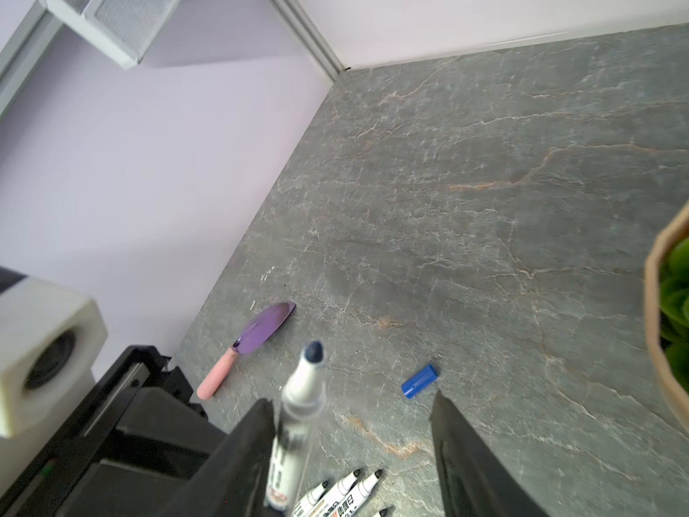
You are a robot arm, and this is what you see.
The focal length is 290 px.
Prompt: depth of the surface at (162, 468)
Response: ~13.6 centimetres

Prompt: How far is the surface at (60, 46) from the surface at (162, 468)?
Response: ~57.5 centimetres

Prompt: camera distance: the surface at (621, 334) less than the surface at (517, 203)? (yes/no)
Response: Yes

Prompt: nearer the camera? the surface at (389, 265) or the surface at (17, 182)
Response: The surface at (389, 265)

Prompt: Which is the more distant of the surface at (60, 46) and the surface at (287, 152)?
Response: The surface at (287, 152)

